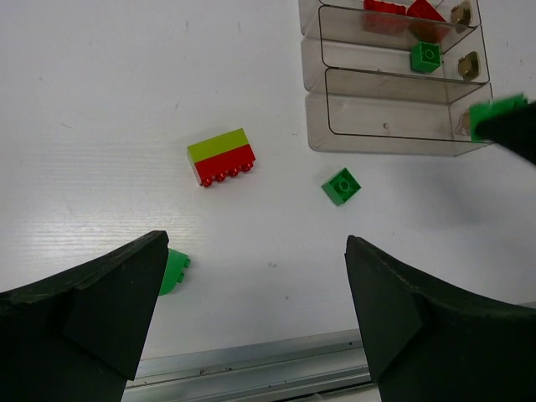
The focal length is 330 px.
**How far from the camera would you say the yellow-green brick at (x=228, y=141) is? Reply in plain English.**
Around 0.350 metres.

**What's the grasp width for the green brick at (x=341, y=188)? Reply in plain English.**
Roughly 0.038 metres.

